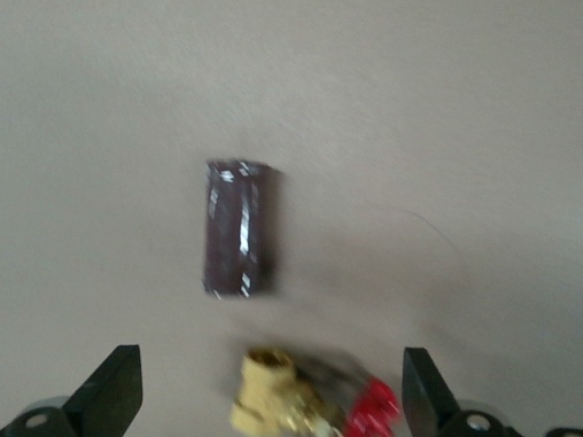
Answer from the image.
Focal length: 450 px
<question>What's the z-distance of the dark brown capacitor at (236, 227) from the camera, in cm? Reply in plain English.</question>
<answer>The distance from the camera to the dark brown capacitor at (236, 227) is 20.5 cm.</answer>
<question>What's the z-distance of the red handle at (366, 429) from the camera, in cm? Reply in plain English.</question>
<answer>The distance from the camera to the red handle at (366, 429) is 17.5 cm.</answer>
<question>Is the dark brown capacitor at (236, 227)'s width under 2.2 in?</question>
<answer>yes</answer>
